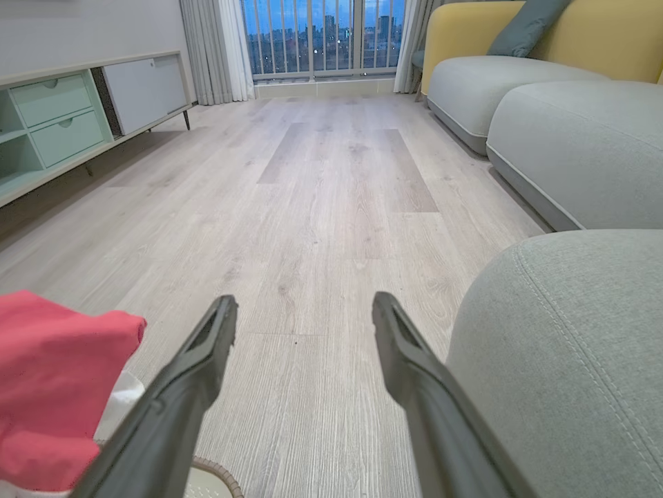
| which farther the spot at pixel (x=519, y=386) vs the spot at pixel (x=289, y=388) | The spot at pixel (x=289, y=388). |
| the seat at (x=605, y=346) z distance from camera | 29cm. |
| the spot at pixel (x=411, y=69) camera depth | 351cm. |
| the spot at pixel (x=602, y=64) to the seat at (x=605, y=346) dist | 200cm. |
